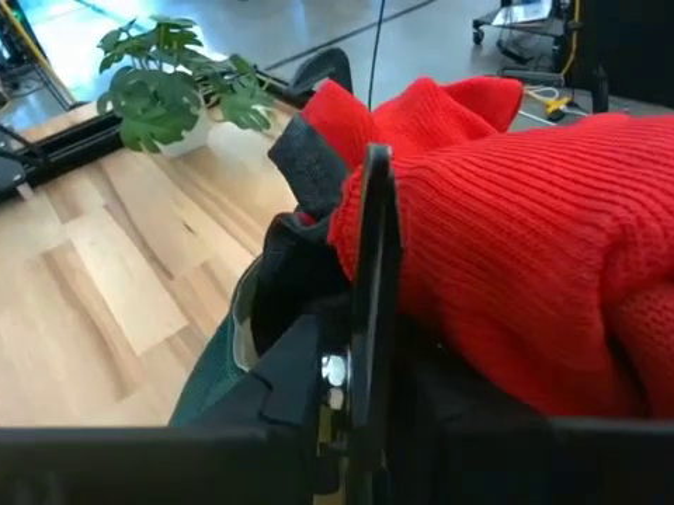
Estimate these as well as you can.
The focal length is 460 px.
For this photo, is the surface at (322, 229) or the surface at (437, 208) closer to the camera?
surface at (437, 208)
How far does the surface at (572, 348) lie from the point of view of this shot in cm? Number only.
6.3
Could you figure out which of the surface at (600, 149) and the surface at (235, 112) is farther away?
surface at (235, 112)
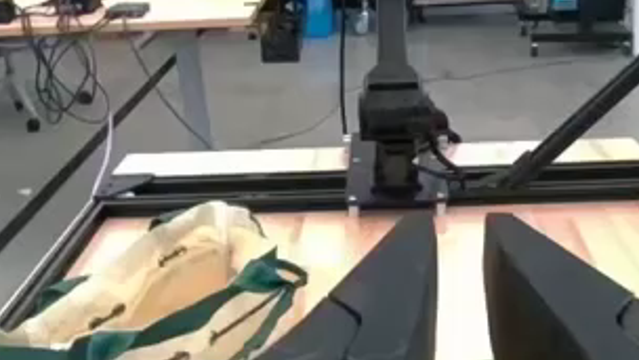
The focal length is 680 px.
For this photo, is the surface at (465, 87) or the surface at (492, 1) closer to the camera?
surface at (465, 87)
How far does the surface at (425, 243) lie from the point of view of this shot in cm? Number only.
9.3
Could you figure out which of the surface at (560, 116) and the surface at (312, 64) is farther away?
surface at (312, 64)
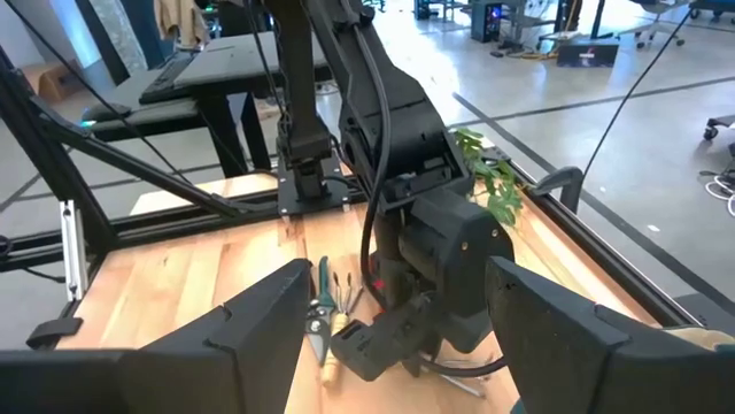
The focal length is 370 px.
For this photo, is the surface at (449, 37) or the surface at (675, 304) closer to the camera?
surface at (675, 304)
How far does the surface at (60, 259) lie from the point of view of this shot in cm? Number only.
61.7
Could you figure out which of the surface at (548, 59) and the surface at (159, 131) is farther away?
surface at (548, 59)
